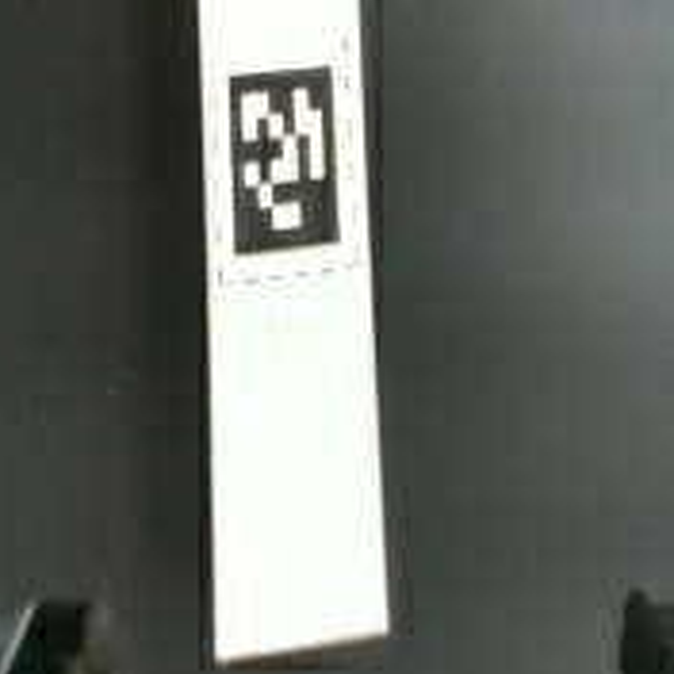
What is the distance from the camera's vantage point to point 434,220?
147 mm

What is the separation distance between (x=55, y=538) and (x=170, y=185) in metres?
0.05

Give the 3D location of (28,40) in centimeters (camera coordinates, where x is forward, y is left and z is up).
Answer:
(14.5, 7.5, 4.0)

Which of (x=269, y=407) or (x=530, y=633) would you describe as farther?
(x=530, y=633)

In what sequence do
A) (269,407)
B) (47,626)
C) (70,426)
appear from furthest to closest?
(70,426)
(269,407)
(47,626)

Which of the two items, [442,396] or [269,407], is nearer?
[269,407]

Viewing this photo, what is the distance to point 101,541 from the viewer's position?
136mm

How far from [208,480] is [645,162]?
0.12 meters

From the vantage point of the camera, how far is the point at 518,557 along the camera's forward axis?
14.1cm

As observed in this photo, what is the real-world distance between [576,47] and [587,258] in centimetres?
3.1

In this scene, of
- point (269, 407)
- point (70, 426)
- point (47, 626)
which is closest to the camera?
point (47, 626)

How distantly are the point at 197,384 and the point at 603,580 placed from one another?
98 millimetres

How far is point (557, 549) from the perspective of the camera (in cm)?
14.2

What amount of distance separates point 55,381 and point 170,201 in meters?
0.04

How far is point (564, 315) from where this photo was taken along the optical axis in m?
0.15

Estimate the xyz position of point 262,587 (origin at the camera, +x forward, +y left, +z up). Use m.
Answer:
(0.108, 0.013, -0.025)

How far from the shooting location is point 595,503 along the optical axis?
143mm

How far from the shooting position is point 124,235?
5.62 inches

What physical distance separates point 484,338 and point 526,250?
0.02m

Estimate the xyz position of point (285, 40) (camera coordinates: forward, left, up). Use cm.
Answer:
(11.7, 1.0, 3.2)

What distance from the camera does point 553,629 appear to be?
5.52 inches

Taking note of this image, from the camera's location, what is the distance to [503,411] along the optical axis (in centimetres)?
14.4
